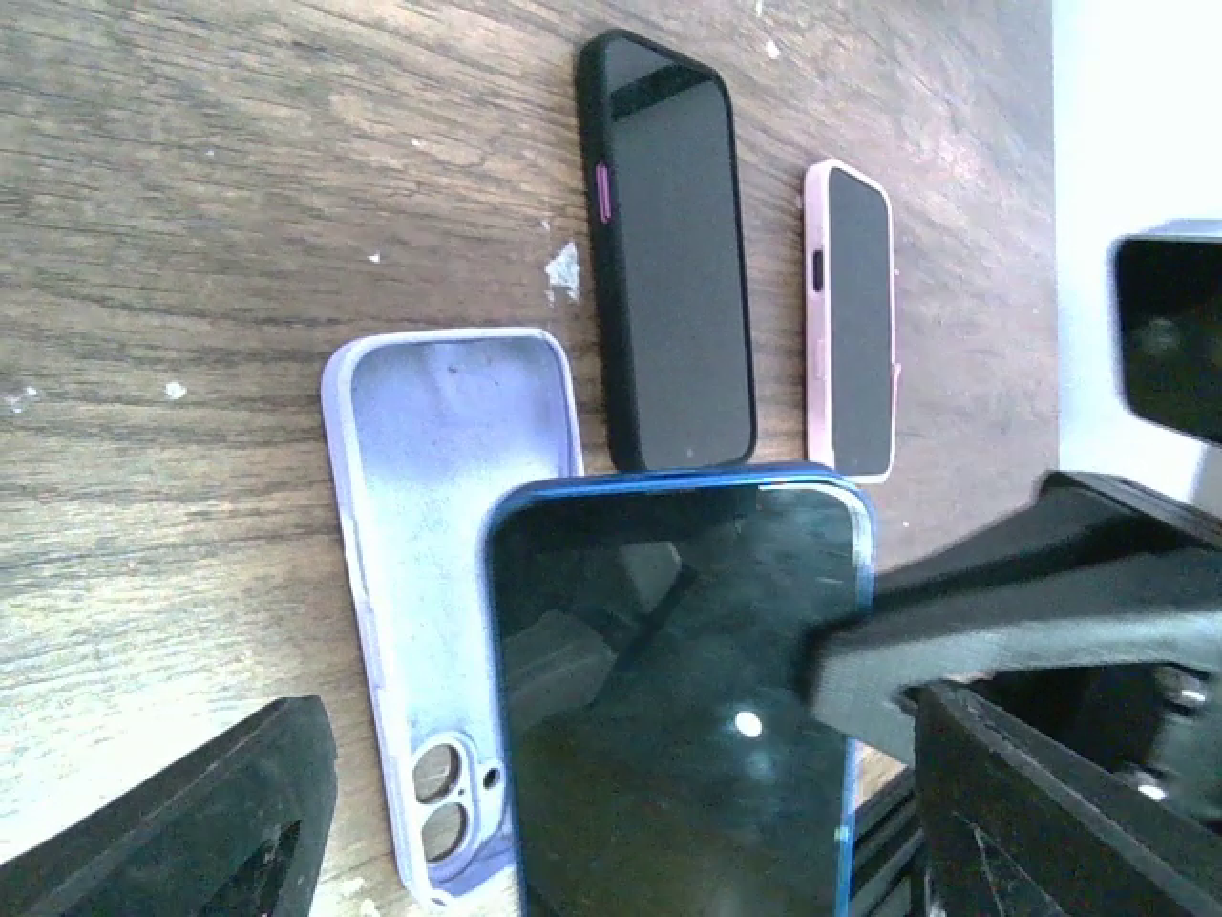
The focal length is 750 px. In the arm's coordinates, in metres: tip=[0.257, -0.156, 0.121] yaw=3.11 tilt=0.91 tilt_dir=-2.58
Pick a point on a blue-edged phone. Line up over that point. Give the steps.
Blue-edged phone: at (680, 788)
Where the gripper would land: (268, 625)
Offset right in the picture ≈ 0.046 m
Offset up in the picture ≈ -0.028 m
Picture right, in the arm's axes = (cos(yaw), sin(yaw)) = (cos(3.11), sin(3.11)) = (-1.000, 0.032)
Picture up, in the arm's axes = (-sin(yaw), cos(yaw)) = (-0.032, -1.000)
Move = offset right · picture right + offset up · picture up = 0.046 · (-1.000, 0.032) + (-0.028) · (-0.032, -1.000) = (-0.045, 0.029) m
New position = tip + move = (0.257, -0.156) + (-0.045, 0.029) = (0.212, -0.127) m
Length of the move = √((-0.045)² + 0.029²) = 0.054 m
Lined up before the move (within 0.02 m)? 0.054 ≥ 0.02, so no
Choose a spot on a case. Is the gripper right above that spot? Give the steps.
Case: at (443, 421)
Where the gripper would land: (268, 625)
Offset right in the picture ≈ 0.044 m
Offset up in the picture ≈ 0.049 m
Picture right, in the arm's axes = (cos(yaw), sin(yaw)) = (cos(3.11), sin(3.11)) = (-1.000, 0.032)
Picture up, in the arm's axes = (-sin(yaw), cos(yaw)) = (-0.032, -1.000)
Move = offset right · picture right + offset up · picture up = 0.044 · (-1.000, 0.032) + 0.049 · (-0.032, -1.000) = (-0.046, -0.048) m
New position = tip + move = (0.257, -0.156) + (-0.046, -0.048) = (0.211, -0.204) m
Length of the move = √((-0.046)² + (-0.048)²) = 0.066 m
Lined up (within 0.02 m)? 0.066 ≥ 0.02, so no
